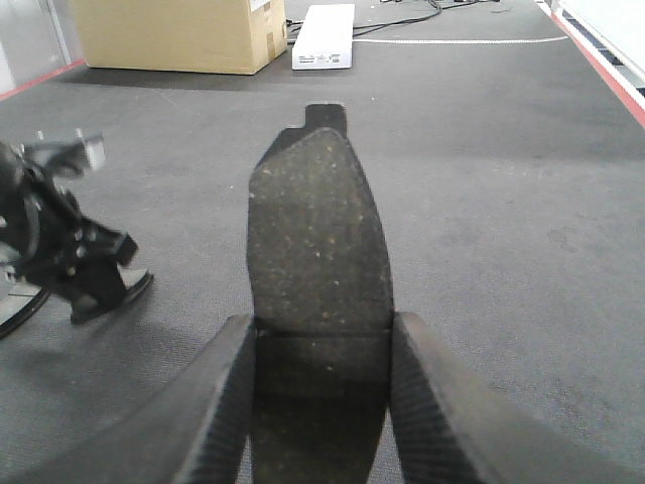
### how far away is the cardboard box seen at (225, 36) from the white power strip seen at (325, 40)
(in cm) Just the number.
24.6

